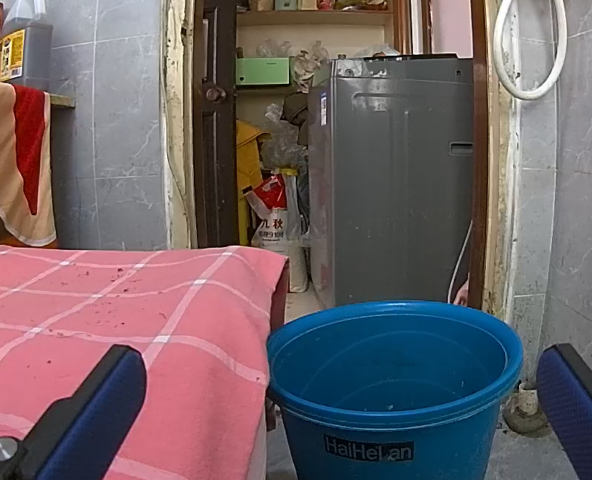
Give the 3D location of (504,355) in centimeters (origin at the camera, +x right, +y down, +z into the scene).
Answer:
(20.5, 11.8, 41.1)

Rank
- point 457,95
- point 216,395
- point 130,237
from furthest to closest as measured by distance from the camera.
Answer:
point 457,95
point 130,237
point 216,395

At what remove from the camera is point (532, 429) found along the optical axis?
2.733 feet

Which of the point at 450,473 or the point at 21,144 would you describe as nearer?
the point at 450,473

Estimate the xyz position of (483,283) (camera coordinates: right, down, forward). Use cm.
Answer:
(44.2, 10.7, 101.9)

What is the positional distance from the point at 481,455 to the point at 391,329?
0.217 metres

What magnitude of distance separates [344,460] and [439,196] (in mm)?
1073

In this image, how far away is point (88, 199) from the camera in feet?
3.001

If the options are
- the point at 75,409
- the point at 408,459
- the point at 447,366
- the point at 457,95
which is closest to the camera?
the point at 75,409

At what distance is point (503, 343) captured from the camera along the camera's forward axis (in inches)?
16.82

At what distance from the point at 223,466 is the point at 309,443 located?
17.6 centimetres

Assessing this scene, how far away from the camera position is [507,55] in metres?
0.857

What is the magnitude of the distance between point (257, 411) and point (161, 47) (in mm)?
817

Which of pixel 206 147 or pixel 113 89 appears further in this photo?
pixel 206 147

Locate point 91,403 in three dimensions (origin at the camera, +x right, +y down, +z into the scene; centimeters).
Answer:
(-4.3, 3.4, 8.4)

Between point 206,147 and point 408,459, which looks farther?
point 206,147

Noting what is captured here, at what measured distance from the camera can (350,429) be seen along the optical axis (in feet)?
1.073

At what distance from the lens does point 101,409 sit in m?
0.086

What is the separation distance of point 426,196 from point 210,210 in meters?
0.845

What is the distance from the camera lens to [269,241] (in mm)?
1844

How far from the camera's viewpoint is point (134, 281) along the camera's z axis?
44.0 centimetres

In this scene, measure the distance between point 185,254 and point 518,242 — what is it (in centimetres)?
75.4

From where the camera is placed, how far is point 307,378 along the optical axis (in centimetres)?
53.1
